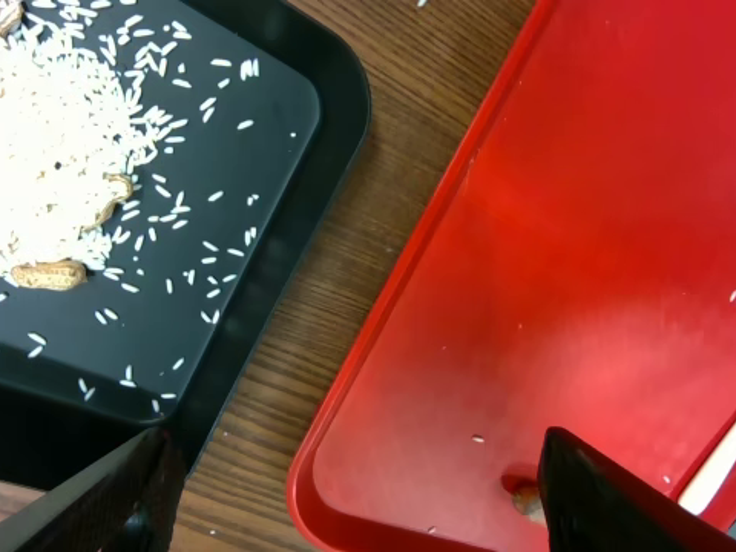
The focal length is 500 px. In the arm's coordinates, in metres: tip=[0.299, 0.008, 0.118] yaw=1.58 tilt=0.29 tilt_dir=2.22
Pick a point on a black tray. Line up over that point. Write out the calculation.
Black tray: at (11, 428)
Where the gripper would land: (288, 272)
Offset right in the picture ≈ -0.110 m
Offset up in the picture ≈ -0.051 m
Picture right, in the arm's axes = (cos(yaw), sin(yaw)) = (cos(1.58), sin(1.58)) = (-0.009, 1.000)
Picture up, in the arm's axes = (-sin(yaw), cos(yaw)) = (-1.000, -0.009)
Move = offset right * picture right + offset up * picture up = -0.110 * (-0.009, 1.000) + (-0.051) * (-1.000, -0.009) = (0.052, -0.110) m
Goal = tip + move = (0.299, 0.008) + (0.052, -0.110) = (0.351, -0.102) m
Length of the move = sqrt(0.052^2 + (-0.110)^2) = 0.122 m
Already lined up (within 0.02 m)? 0.122 >= 0.02, so no
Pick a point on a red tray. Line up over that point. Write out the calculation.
Red tray: at (627, 252)
Where the gripper would land: (288, 272)
Offset right in the picture ≈ 0.174 m
Offset up in the picture ≈ 0.001 m
Picture right, in the arm's axes = (cos(yaw), sin(yaw)) = (cos(1.58), sin(1.58)) = (-0.009, 1.000)
Picture up, in the arm's axes = (-sin(yaw), cos(yaw)) = (-1.000, -0.009)
Move = offset right * picture right + offset up * picture up = 0.174 * (-0.009, 1.000) + 0.001 * (-1.000, -0.009) = (-0.003, 0.174) m
Goal = tip + move = (0.299, 0.008) + (-0.003, 0.174) = (0.296, 0.182) m
Length of the move = sqrt((-0.003)^2 + 0.174^2) = 0.174 m
Already lined up (within 0.02 m)? 0.174 >= 0.02, so no
